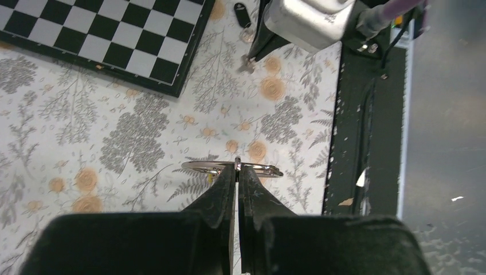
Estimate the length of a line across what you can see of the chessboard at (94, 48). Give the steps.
Real span ≈ 24.1 cm
Endpoints: (24, 48), (196, 48)
Span in pixels = 196 − 24 = 172 px
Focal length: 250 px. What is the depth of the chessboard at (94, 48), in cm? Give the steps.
Distance from the camera = focal length × real span ÷ span in pixels = 250 × 24.1 ÷ 172 = 35.0 cm
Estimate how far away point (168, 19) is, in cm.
38.0
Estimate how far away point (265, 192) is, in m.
0.100
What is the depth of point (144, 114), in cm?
37.1
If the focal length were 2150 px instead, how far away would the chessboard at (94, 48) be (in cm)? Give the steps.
Distance from the camera = focal length × real span ÷ span in pixels = 2150 × 24.1 ÷ 172 = 301.2 cm
